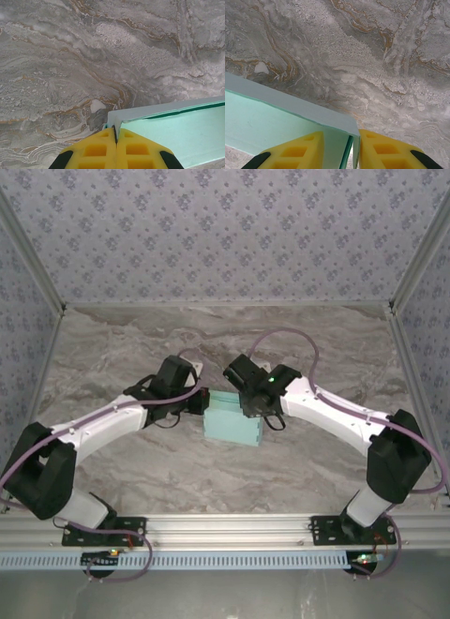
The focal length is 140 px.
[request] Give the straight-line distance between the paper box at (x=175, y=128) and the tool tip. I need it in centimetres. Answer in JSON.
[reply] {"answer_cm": 7.3}
